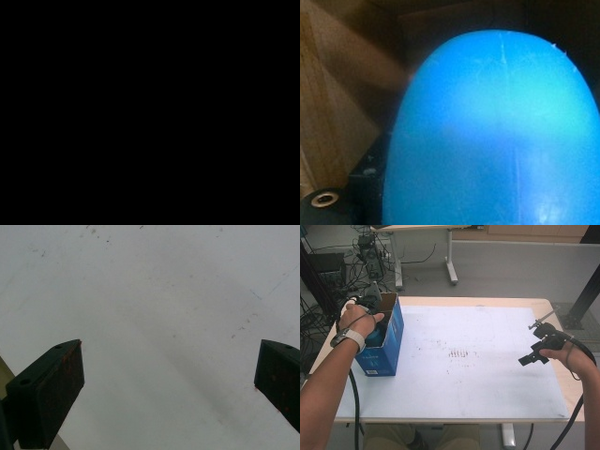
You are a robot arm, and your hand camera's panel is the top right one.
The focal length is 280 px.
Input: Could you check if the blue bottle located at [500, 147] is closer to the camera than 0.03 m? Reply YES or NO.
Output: NO.
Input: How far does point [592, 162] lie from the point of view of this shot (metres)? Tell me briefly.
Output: About 0.066 m.
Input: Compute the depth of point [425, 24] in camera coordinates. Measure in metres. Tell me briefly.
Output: Close to 0.213 m.
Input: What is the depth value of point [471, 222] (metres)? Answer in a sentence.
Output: Point [471, 222] sits about 0.059 m away.
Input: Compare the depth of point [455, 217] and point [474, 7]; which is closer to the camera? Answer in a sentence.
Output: Point [455, 217] is closer.
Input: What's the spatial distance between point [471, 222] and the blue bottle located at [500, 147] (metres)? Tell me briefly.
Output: About 0.018 m.
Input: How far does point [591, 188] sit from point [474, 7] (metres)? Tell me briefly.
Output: Around 0.175 m.
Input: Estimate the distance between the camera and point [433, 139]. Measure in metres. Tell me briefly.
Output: Roughly 0.067 m.
